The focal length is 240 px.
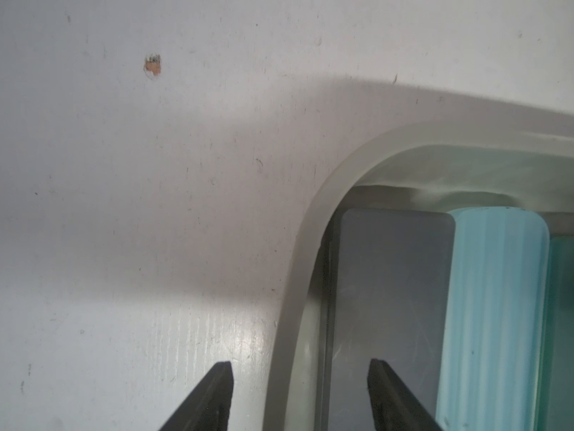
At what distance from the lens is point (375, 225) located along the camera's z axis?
13.2 centimetres

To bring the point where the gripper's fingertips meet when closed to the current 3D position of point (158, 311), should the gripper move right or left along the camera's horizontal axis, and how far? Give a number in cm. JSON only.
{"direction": "left", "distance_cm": 7.3}

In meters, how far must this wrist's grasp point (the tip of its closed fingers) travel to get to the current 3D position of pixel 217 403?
0.03

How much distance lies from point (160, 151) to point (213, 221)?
47mm

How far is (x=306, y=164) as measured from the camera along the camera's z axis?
14.8 cm

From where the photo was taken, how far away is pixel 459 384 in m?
0.15

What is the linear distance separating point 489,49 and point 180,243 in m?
0.23

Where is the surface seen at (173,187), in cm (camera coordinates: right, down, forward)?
(-6.6, -1.5, 13.7)

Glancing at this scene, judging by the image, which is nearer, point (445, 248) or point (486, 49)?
point (445, 248)

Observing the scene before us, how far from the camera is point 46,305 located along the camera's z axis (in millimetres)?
128

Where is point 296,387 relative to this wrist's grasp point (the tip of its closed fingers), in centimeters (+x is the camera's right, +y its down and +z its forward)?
(0.8, 4.7, 5.4)

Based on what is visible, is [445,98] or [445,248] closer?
[445,248]

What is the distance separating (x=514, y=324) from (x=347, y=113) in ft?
0.54

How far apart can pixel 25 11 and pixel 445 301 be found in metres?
0.27

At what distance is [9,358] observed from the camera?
0.13 metres

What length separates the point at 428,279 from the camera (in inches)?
5.54

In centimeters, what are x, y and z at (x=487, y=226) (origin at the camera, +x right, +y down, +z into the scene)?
(12.3, 0.6, 15.2)

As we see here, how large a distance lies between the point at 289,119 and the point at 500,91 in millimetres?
144

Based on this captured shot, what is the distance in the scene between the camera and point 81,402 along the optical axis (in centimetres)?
13.2

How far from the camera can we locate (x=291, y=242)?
5.85 inches

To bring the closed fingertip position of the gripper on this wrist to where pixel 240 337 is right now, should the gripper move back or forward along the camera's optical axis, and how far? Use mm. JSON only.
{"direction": "forward", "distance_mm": 53}

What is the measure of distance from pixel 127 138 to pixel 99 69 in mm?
36

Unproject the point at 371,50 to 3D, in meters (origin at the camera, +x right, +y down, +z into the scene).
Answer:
(0.051, -0.095, 0.153)

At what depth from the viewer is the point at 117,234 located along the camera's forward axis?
0.13 metres

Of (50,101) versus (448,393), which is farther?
(448,393)
